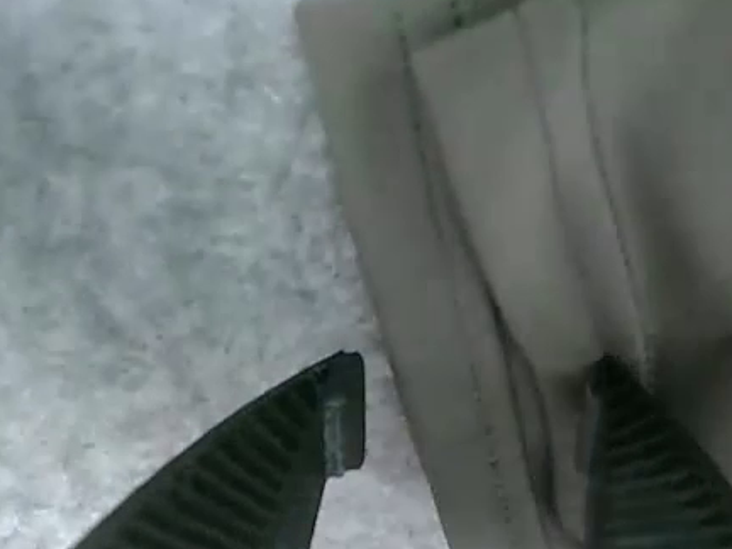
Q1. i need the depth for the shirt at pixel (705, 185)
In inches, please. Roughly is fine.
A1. 4

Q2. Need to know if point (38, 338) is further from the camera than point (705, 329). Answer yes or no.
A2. Yes.

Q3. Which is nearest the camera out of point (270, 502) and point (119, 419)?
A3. point (270, 502)

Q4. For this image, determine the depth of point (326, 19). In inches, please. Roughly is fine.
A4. 4

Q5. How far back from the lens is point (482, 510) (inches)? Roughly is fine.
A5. 6

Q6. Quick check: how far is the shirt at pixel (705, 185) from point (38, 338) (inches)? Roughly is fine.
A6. 4

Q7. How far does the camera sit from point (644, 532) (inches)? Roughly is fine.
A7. 3

